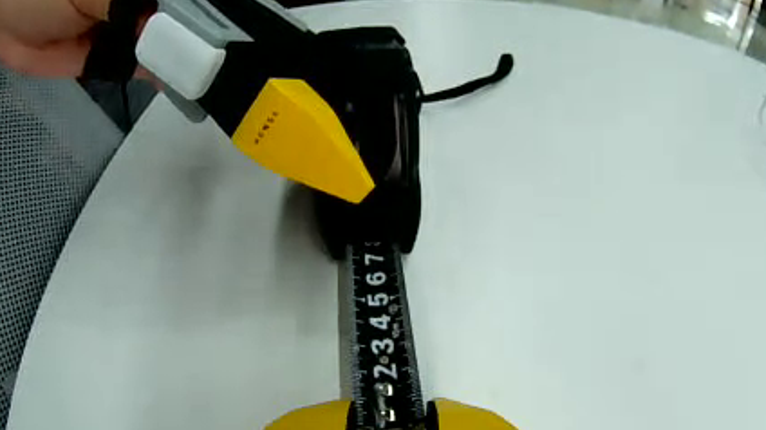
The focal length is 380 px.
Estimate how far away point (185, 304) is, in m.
0.16
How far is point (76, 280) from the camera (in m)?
0.17
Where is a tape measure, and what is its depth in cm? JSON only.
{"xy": [385, 374], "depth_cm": 11.3}
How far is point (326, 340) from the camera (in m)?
0.15
